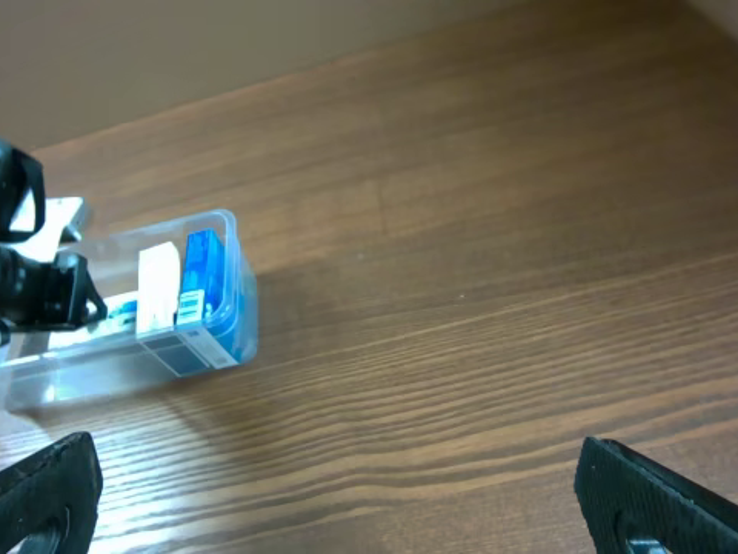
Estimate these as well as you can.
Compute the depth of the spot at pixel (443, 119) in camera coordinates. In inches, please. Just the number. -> 25.6
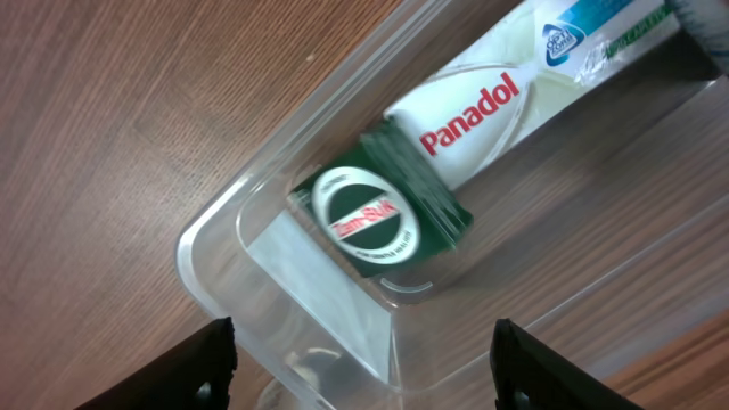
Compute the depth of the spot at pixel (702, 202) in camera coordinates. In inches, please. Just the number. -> 8.0
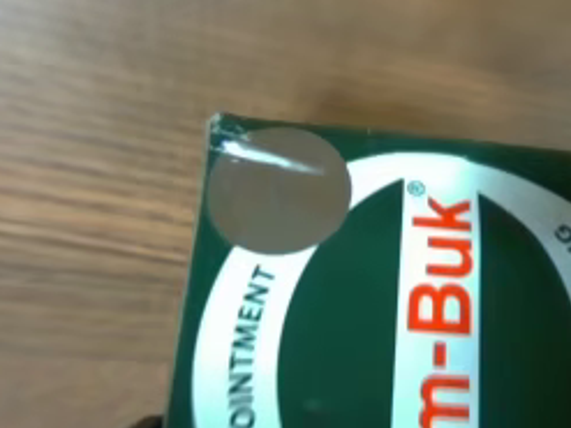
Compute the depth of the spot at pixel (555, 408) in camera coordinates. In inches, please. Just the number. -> 3.2
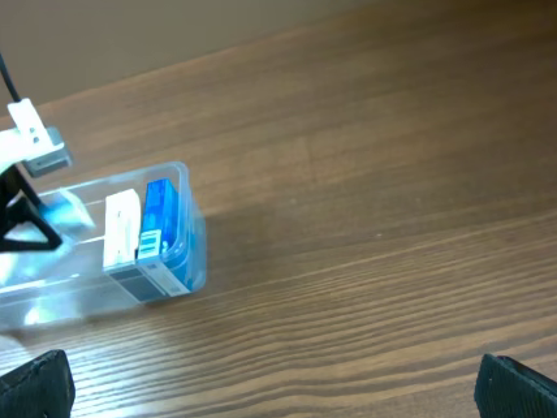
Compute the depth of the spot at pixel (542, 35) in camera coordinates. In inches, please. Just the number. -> 24.8
